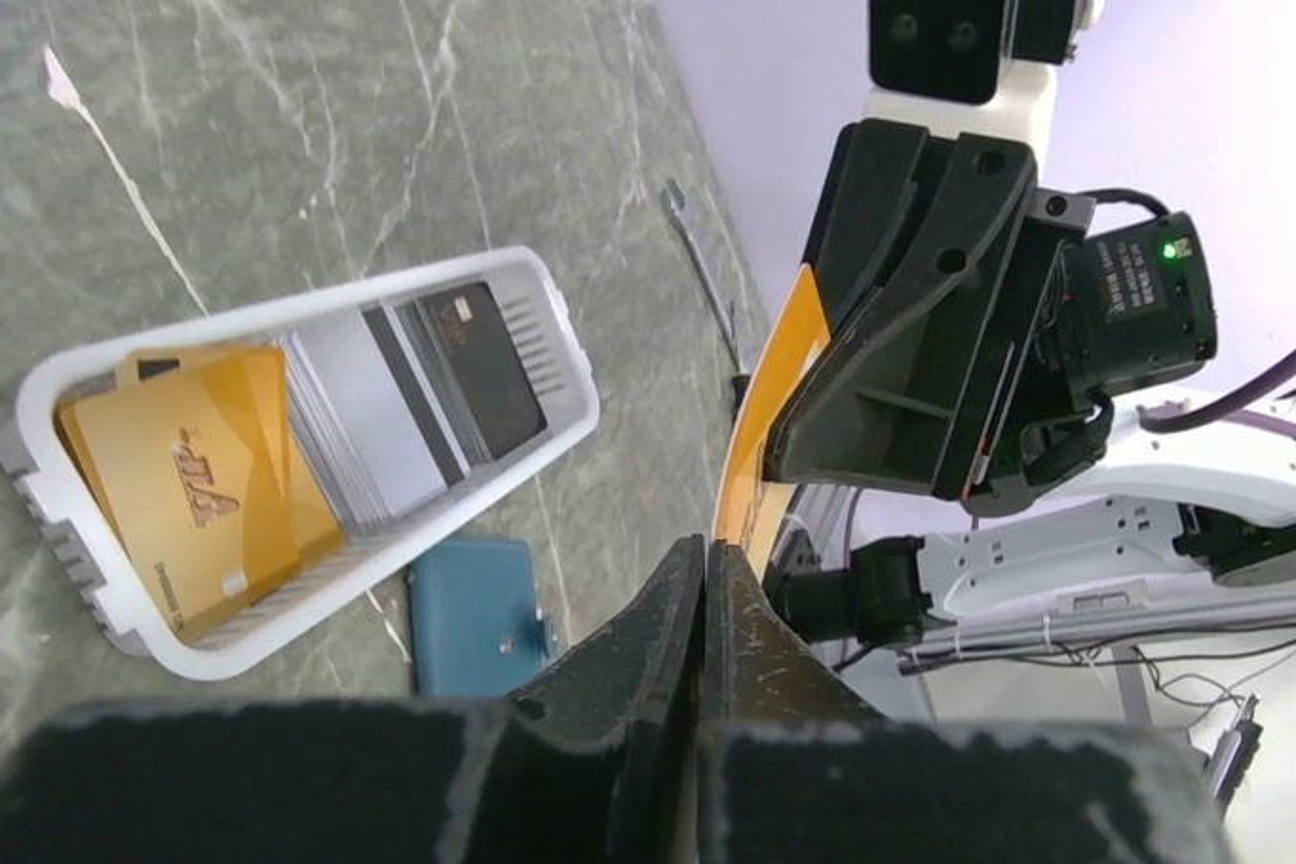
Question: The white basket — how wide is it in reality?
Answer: 0.108 m.

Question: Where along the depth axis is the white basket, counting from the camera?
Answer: 0.218 m.

